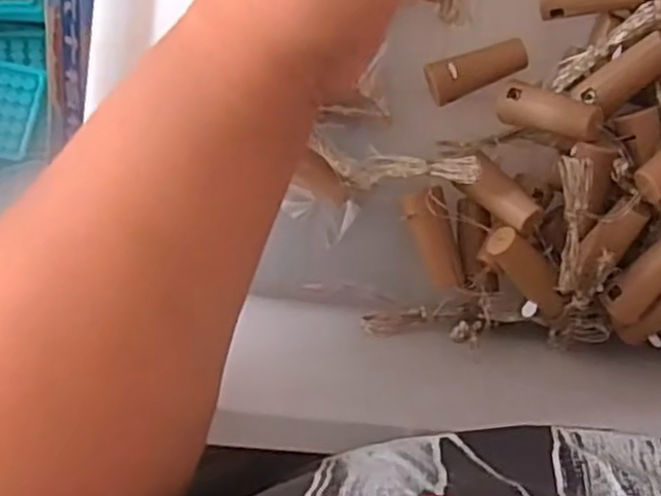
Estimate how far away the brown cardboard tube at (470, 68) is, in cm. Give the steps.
Edge pixels: (427, 88), (527, 54)
Physical span ≈ 5.2 cm
Span in pixels = √((527 − 427)² + (88 − 54)²) = 106 px
Focal length ≈ 740 px
Distance = focal length × physical span ÷ span in pixels = 740 × 5.2 ÷ 106 = 36.3 cm
